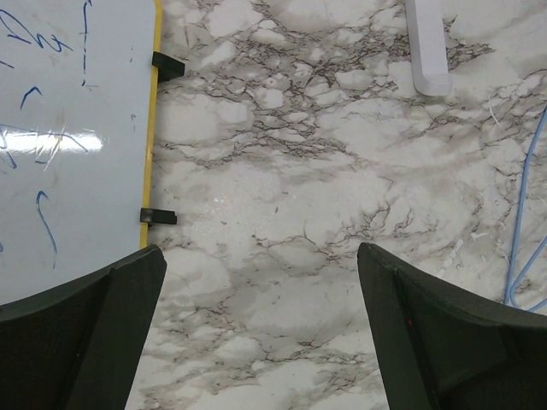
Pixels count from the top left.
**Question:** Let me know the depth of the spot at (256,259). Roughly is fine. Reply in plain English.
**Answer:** 344 mm or so.

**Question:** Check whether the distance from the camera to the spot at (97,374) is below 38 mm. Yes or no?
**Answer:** No.

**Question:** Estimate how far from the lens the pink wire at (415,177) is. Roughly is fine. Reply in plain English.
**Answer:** I don't see a pink wire.

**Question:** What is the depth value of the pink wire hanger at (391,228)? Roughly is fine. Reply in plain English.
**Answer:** I don't see any pink wire hanger in this image.

